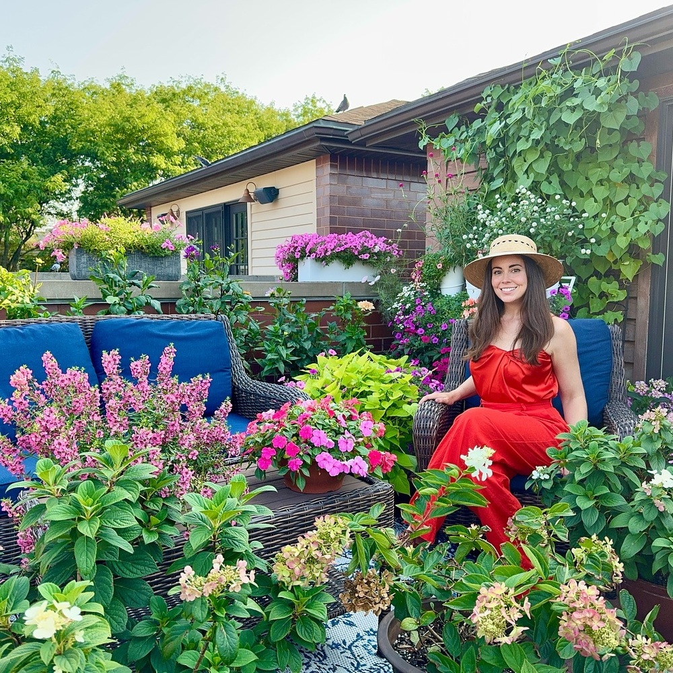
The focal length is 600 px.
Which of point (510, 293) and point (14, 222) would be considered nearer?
point (510, 293)

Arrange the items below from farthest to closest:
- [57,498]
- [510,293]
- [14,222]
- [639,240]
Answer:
[14,222] → [639,240] → [510,293] → [57,498]

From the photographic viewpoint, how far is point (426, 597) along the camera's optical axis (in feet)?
5.00

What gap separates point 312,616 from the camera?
1.49 m

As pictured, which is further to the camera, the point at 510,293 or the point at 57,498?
the point at 510,293

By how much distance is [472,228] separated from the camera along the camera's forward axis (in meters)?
4.36

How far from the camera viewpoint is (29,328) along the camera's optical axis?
2.69m

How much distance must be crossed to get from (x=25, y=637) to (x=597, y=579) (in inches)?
47.6

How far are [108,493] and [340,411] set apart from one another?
102cm

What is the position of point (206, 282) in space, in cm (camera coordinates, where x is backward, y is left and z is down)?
(-404, 88, -37)

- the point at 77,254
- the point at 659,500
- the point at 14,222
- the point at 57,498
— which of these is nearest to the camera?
the point at 57,498

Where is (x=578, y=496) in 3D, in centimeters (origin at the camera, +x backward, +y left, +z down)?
(-173, -70, 46)

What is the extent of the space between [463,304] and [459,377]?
0.78 m

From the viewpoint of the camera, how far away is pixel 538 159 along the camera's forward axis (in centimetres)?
384

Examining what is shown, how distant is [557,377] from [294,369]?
2.17 metres

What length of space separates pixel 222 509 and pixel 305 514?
66 cm

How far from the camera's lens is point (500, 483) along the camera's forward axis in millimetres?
2279

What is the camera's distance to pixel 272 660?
143 centimetres

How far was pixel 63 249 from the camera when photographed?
4.45m

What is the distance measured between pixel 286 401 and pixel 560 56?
2.69 meters

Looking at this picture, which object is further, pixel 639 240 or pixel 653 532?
pixel 639 240

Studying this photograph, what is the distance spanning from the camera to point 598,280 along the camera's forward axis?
12.3ft

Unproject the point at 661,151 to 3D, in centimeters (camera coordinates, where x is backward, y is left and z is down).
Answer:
(-347, -189, -108)
